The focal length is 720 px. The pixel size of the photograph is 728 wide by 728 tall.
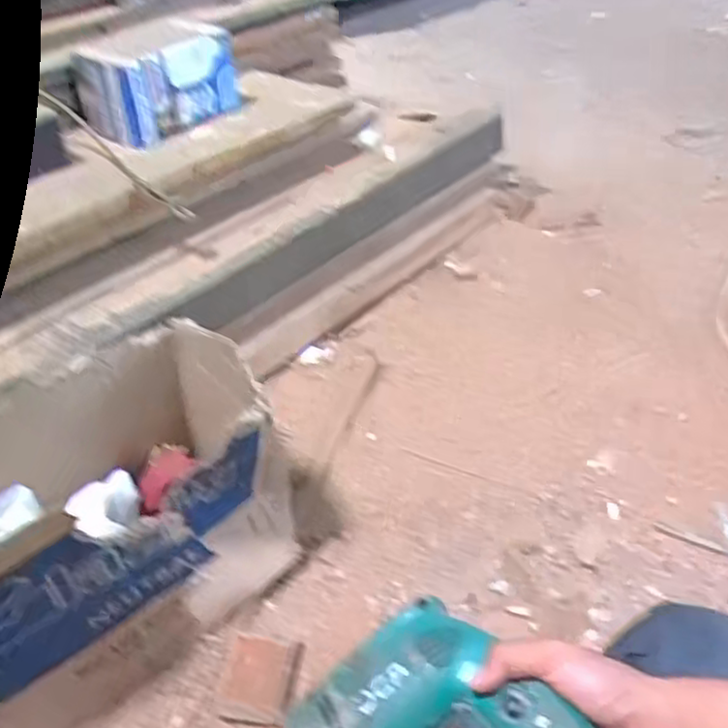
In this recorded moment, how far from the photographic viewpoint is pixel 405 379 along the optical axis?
3.415ft

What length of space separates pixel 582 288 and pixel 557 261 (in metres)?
0.08

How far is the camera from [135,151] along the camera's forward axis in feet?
3.67

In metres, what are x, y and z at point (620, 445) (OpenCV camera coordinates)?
(0.317, 0.101, 0.892)

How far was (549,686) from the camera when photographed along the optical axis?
0.43m

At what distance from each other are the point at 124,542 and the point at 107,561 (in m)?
0.02

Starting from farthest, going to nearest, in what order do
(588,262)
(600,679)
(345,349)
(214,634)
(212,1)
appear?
(212,1) > (588,262) > (345,349) > (214,634) > (600,679)

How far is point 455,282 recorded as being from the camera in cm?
122.5

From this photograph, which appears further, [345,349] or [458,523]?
[345,349]

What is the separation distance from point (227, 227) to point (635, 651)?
0.85 meters

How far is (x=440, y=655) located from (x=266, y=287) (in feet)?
2.25

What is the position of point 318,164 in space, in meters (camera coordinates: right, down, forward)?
(-0.085, -0.370, 1.332)

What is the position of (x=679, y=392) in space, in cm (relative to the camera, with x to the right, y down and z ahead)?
(42.4, 3.8, 96.9)

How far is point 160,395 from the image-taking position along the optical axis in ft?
2.59

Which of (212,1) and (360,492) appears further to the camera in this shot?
(212,1)

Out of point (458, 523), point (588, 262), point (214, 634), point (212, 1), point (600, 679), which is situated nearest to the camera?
point (600, 679)

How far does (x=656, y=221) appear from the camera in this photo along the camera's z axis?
4.217 ft

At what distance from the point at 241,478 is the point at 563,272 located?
0.74 metres

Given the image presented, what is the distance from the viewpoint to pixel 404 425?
0.96 meters

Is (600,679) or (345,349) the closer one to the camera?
(600,679)

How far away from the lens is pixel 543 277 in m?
1.21

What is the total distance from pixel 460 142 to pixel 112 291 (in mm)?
727

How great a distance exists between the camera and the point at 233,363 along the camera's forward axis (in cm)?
74.3
